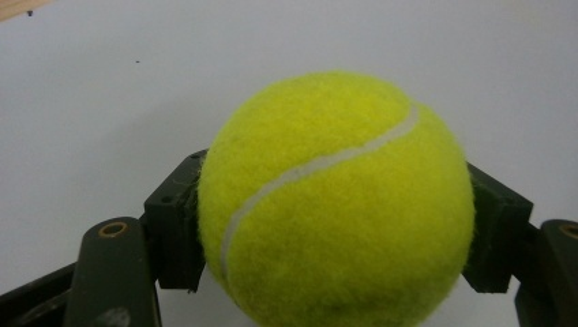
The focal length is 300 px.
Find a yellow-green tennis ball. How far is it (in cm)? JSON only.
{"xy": [336, 200], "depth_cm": 5.6}
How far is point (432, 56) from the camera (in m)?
0.180
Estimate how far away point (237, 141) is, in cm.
6.4
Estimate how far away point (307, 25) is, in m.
0.171
